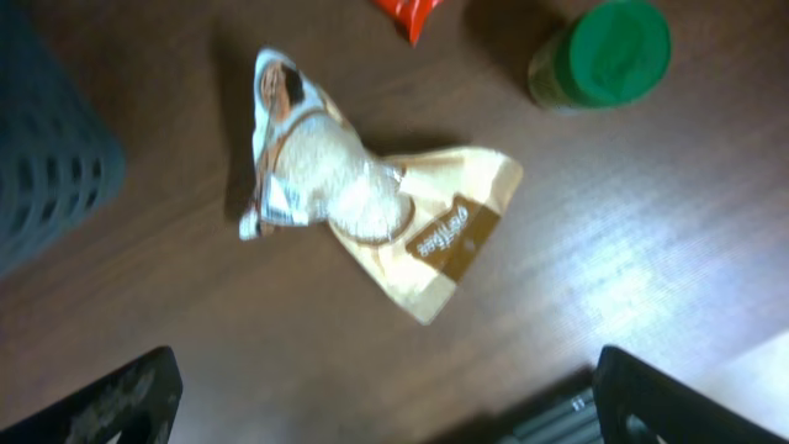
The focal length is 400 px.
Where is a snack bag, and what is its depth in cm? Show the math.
Pixel: (412, 209)
Edge pixels: (253, 144), (480, 246)
Apparent size = sqrt((480 - 253)**2 + (246 - 144)**2) = 249 px
Real size ~ 19.7 cm
Distance from the camera = focal length * real size / apparent size = 400 * 19.7 / 249 = 31.6 cm
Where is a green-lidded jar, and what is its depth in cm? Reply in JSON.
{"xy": [598, 67], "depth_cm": 25.6}
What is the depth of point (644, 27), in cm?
25.2
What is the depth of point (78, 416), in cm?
6.4
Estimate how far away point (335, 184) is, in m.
0.28
